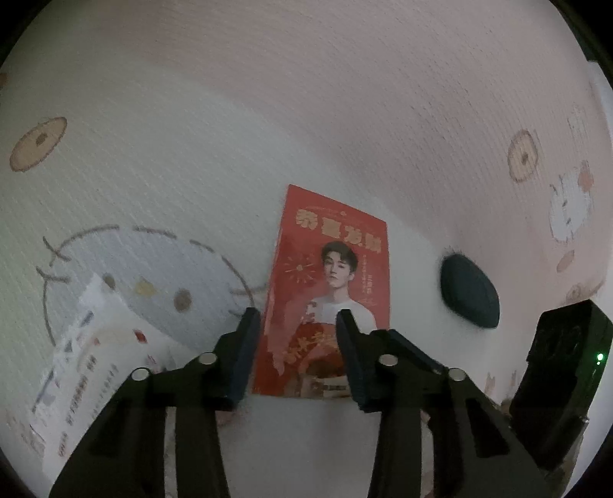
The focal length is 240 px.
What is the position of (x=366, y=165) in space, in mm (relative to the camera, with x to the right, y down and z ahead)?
(68, -92, 234)

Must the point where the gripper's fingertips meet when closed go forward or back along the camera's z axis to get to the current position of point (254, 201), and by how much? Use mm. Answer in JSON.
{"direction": "forward", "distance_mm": 36}

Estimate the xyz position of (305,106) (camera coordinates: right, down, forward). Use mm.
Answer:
(2, -149, 210)

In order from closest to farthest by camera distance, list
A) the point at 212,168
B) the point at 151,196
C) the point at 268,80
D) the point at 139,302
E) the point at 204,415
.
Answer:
the point at 204,415 → the point at 139,302 → the point at 151,196 → the point at 212,168 → the point at 268,80

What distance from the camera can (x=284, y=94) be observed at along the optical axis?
20.4cm

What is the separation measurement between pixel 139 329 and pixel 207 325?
40mm

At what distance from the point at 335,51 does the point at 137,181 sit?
216 mm

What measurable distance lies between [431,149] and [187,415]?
289mm

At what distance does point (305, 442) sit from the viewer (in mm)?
119

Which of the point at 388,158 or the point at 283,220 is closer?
the point at 283,220

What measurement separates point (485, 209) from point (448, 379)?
273 mm

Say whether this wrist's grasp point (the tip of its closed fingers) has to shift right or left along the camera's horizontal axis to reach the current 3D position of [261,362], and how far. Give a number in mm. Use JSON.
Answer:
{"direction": "left", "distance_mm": 24}

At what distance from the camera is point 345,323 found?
0.112m

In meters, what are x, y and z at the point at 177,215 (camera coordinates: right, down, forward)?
(-0.080, -0.023, 0.135)

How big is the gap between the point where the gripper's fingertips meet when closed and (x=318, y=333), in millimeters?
28

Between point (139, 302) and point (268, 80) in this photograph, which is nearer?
point (139, 302)

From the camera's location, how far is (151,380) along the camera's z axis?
0.216ft

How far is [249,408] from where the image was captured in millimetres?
114

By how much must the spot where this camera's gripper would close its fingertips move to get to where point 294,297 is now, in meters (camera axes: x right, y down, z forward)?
(-0.005, -0.005, 0.021)

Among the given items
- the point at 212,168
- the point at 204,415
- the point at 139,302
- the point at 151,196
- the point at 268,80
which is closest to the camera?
the point at 204,415

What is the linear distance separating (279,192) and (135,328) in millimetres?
139

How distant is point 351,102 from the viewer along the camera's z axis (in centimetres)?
20.2

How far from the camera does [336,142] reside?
0.742ft

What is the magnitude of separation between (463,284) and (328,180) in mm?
197

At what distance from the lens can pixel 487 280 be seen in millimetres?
259

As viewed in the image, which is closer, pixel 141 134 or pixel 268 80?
pixel 141 134

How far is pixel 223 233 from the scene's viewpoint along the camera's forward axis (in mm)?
147
